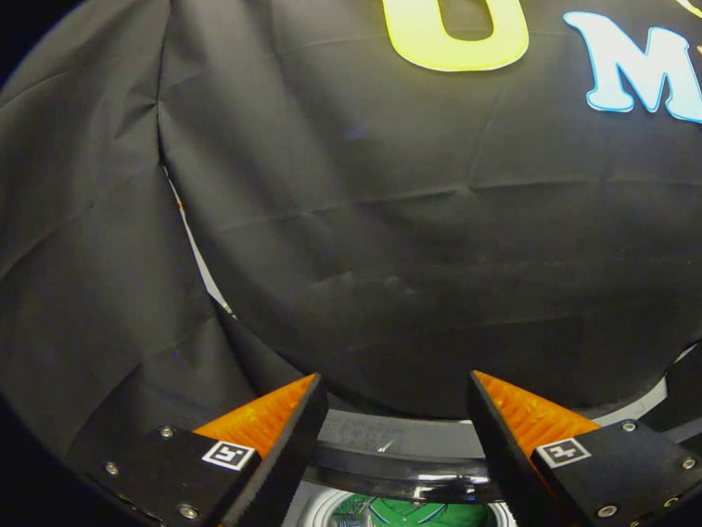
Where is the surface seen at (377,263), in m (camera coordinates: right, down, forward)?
(0.056, -0.001, 0.640)

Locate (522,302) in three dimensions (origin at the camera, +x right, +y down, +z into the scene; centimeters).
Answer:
(38.5, 10.4, 60.6)

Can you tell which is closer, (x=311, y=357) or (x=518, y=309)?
(x=518, y=309)

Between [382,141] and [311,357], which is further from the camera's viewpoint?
[311,357]

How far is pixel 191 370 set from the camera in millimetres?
564

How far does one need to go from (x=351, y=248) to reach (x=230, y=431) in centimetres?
55.0

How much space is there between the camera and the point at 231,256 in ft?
2.019

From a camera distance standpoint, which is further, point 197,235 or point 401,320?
point 401,320

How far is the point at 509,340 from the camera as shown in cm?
65.5

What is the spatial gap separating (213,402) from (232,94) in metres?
0.753

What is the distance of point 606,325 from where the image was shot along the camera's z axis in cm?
56.6

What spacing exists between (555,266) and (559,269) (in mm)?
14

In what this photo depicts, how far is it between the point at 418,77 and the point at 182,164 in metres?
0.501

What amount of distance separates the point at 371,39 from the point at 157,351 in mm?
821

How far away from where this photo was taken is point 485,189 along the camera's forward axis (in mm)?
536

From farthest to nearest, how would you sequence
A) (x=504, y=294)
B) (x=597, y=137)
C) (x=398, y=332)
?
(x=398, y=332) > (x=504, y=294) > (x=597, y=137)

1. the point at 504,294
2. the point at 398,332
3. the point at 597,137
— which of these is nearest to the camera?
the point at 597,137

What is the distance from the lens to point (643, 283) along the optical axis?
1.608 ft

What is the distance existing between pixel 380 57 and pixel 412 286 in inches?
21.80

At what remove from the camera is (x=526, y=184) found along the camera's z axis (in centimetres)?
50.9

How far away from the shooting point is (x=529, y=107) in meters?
0.439

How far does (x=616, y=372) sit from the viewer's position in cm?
60.3

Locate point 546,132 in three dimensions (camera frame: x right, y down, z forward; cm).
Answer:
(37.0, -29.9, 45.0)
